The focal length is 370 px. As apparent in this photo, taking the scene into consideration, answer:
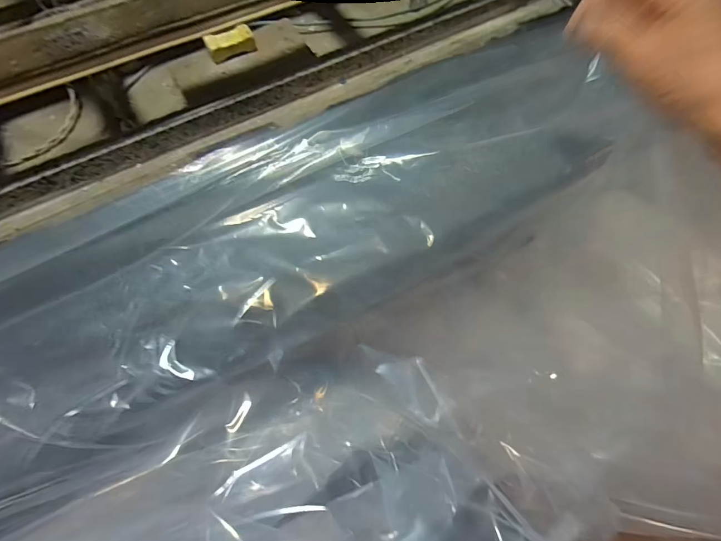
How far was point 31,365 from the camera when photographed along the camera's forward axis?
0.287 meters

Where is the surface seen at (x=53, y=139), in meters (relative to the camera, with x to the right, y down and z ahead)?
(-0.311, -0.133, 0.377)

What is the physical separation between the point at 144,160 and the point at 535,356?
0.572m

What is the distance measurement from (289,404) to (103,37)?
1.130 feet

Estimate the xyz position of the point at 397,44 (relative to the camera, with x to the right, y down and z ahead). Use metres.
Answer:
(0.042, -0.255, 0.420)

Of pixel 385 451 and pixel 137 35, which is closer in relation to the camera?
pixel 137 35

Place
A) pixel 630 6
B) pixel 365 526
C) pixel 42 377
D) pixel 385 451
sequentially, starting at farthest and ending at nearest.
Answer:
pixel 385 451
pixel 365 526
pixel 42 377
pixel 630 6

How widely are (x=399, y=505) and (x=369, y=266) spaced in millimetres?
224

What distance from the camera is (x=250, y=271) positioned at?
0.333m

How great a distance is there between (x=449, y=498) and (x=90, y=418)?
29.6 centimetres

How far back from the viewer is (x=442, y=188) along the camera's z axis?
0.373 meters

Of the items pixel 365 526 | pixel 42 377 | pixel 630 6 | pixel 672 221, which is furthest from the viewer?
pixel 672 221

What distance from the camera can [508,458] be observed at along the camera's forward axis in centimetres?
35.6

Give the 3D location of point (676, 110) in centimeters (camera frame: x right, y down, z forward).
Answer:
(21.0, -10.7, 24.8)

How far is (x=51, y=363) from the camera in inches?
11.58

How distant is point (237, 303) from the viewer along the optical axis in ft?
1.033

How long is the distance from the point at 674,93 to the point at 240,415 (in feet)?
1.385

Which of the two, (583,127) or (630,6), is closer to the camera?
(630,6)

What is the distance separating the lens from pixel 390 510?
0.340 m

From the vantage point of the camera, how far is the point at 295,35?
41.9 cm

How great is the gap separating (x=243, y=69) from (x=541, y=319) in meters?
0.526

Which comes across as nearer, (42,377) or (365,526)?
(42,377)

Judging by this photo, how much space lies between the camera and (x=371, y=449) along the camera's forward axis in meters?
0.369
